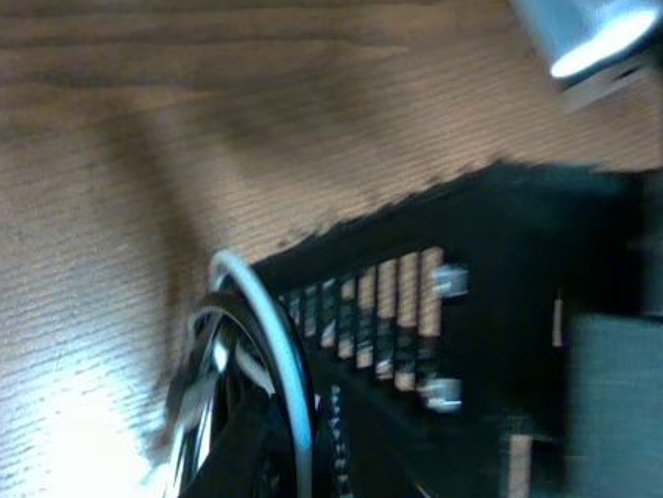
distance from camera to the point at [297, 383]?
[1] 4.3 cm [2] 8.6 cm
[2] 8.6 cm

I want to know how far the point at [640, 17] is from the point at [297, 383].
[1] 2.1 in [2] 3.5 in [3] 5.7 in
[2] 3.5 in

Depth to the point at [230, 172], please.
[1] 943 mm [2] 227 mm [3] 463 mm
[2] 227 mm

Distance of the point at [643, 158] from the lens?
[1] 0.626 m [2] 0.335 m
[2] 0.335 m

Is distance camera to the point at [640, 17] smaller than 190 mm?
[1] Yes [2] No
[1] Yes

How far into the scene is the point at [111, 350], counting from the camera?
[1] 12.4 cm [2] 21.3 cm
[2] 21.3 cm

